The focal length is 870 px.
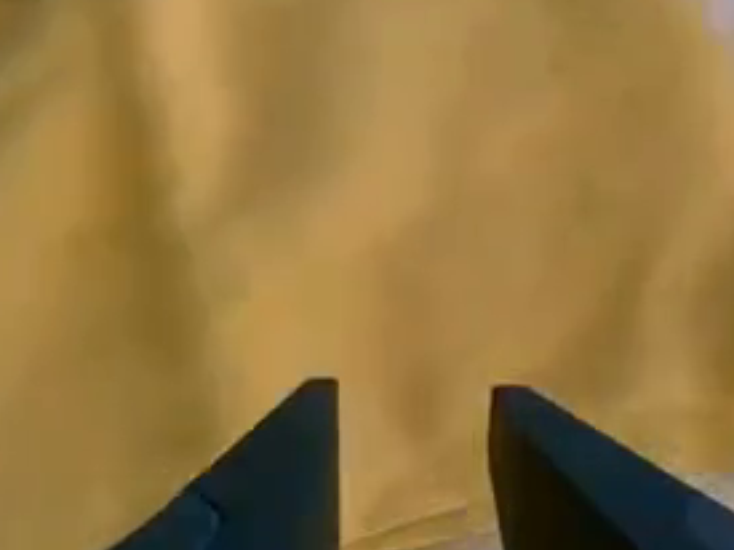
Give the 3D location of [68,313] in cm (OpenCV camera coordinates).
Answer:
(-6.5, 0.8, 18.6)

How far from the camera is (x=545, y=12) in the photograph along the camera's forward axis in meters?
0.189

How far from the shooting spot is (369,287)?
0.589ft

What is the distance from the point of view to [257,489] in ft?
0.242

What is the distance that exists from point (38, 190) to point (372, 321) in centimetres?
8.2

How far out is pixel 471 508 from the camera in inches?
6.61

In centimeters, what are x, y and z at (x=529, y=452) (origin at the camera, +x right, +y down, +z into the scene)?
(1.6, 1.8, 8.8)

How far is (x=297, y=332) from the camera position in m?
0.179

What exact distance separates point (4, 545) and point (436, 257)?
0.355 ft

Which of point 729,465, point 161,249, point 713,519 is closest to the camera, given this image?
point 713,519

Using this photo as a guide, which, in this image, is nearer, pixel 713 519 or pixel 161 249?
pixel 713 519

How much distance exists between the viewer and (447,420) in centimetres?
17.2

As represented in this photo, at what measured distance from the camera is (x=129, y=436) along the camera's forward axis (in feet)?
0.583

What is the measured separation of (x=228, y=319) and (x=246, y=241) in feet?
0.056

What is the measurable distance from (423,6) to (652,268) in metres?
0.075

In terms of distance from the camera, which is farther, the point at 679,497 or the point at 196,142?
the point at 196,142

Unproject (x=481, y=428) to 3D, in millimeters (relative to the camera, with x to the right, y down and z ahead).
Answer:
(22, 30, 171)

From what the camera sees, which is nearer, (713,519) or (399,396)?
(713,519)

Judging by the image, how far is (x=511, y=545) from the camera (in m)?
0.096

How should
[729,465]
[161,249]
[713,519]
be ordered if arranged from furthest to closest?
[161,249] → [729,465] → [713,519]

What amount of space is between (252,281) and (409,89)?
0.176 feet

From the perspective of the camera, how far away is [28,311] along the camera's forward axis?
0.187m

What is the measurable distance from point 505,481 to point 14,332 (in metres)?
0.129
